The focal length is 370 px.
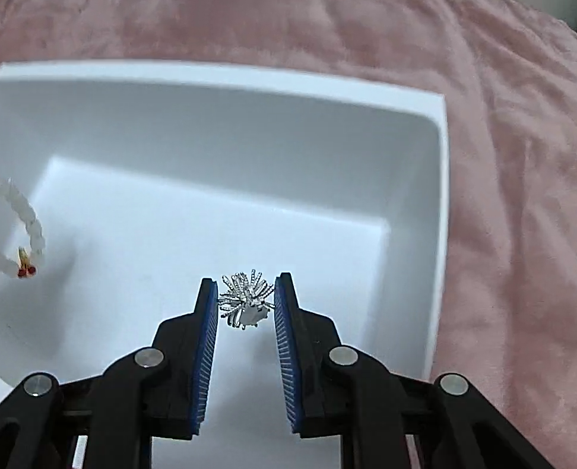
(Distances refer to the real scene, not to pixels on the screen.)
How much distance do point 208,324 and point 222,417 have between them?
0.12m

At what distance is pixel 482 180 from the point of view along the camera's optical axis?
0.23 metres

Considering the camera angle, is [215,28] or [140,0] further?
[140,0]

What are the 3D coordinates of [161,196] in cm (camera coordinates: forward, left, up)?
(24.6, 9.0, 2.6)

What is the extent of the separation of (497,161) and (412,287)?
156 mm

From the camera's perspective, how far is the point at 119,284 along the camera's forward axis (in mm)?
220

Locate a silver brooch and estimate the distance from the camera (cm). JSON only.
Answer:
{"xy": [244, 297], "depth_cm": 12.3}

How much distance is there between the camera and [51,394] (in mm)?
61

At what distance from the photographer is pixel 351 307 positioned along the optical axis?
0.21 m

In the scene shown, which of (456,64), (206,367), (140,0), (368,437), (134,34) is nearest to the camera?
(368,437)

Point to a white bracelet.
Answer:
(22, 215)

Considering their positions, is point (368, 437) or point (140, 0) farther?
point (140, 0)

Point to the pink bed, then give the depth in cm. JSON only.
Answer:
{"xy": [544, 155], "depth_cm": 23.0}

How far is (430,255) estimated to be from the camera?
129mm

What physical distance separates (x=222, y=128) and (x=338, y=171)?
6.6 cm

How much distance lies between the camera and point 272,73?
156 mm

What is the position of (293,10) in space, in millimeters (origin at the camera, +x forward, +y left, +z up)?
(302, -10, 212)

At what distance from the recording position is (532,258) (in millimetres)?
203

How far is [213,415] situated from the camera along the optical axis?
0.609ft

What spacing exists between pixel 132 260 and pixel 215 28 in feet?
0.73
